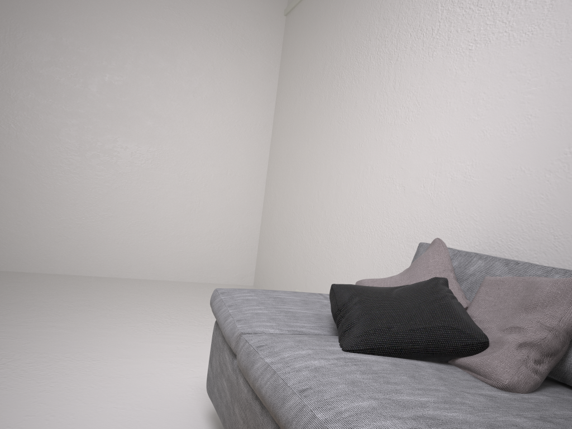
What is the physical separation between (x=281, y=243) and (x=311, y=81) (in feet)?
4.93

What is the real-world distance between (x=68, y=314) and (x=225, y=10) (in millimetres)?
3383

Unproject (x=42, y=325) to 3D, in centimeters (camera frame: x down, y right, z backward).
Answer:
(64, -153, -287)

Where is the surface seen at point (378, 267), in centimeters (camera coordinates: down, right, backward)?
(32, 44, -300)

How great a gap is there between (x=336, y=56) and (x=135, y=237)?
2.58m

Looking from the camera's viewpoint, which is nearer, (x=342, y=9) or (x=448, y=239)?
(x=448, y=239)

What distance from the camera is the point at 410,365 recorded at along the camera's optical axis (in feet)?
4.22

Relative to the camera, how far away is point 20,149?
4.44 meters

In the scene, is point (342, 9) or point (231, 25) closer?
point (342, 9)

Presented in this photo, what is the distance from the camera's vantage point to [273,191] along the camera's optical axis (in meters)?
5.02

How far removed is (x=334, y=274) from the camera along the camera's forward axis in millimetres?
3549

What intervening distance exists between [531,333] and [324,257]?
2.49m

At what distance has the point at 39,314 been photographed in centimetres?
312

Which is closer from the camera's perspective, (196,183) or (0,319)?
(0,319)

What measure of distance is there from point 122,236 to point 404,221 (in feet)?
10.1

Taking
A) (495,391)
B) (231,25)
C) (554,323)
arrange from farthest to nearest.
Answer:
(231,25), (554,323), (495,391)

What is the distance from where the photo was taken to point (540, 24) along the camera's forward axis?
2042 mm

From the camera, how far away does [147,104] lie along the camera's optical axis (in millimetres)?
4829

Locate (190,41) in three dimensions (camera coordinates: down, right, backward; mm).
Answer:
(-1738, -1153, -4958)

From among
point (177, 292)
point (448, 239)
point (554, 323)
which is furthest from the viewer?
point (177, 292)

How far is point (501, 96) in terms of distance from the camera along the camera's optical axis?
2206mm

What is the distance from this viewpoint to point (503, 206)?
212 centimetres

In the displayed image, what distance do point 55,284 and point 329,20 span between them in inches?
125
